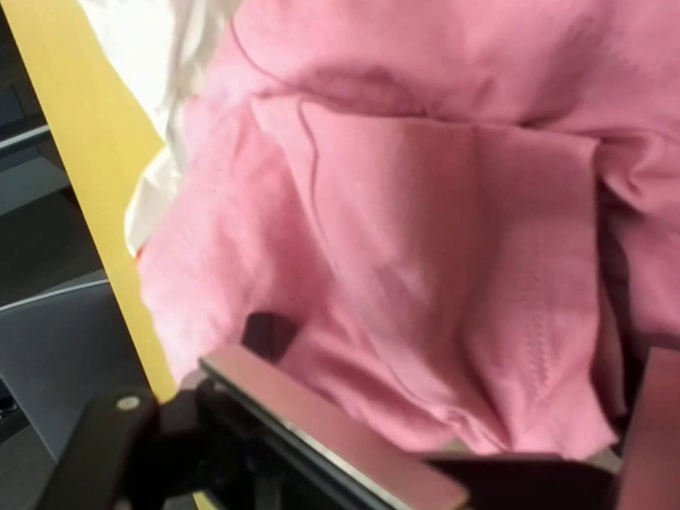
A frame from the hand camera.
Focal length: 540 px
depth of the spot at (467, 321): 14cm
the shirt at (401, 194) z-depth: 13cm
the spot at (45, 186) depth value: 374cm
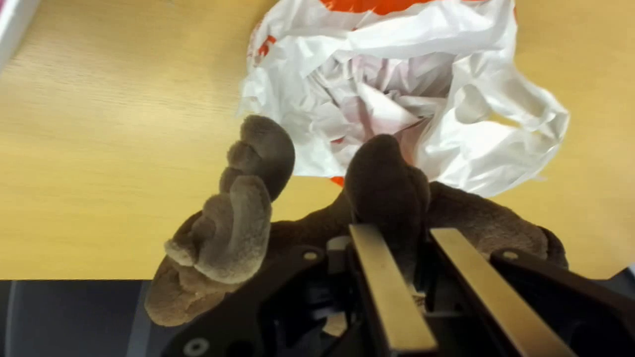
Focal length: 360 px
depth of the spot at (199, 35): 44cm
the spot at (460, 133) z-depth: 49cm
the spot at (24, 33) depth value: 41cm
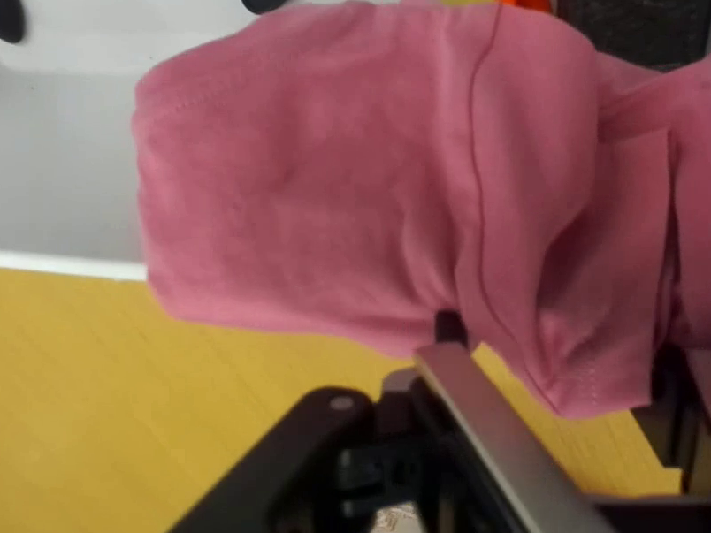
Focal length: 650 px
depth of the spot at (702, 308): 13cm
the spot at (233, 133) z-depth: 17cm
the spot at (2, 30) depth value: 35cm
